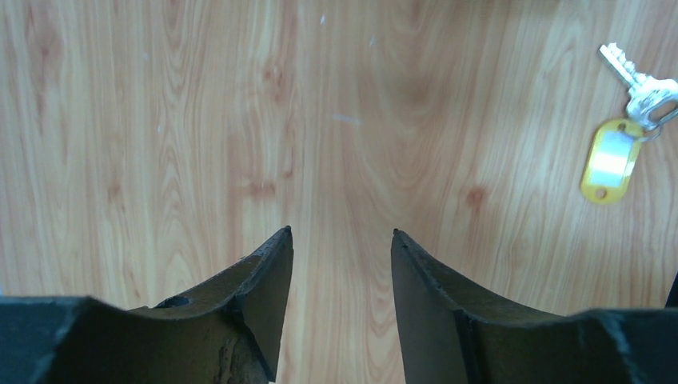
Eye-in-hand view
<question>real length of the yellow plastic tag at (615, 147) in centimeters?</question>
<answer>~5 cm</answer>
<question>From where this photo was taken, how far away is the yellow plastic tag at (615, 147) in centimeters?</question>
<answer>~19 cm</answer>
